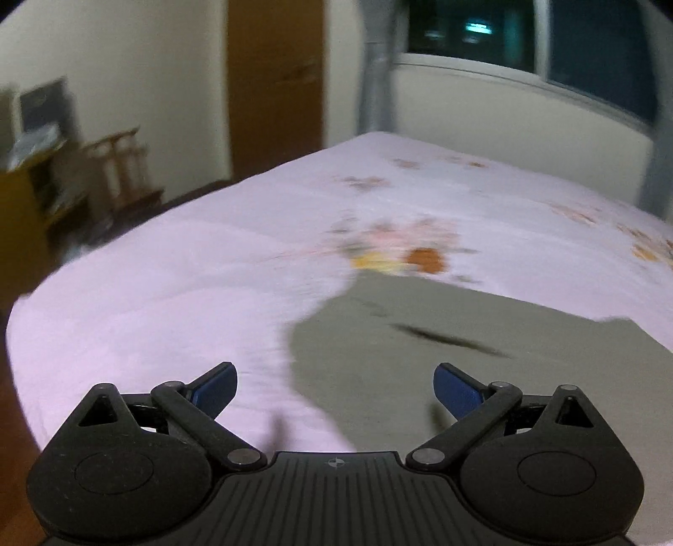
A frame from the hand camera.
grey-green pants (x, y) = (484, 361)
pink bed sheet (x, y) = (189, 294)
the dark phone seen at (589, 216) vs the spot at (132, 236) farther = Not found.
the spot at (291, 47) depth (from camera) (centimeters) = 147.9
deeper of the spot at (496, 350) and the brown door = brown door
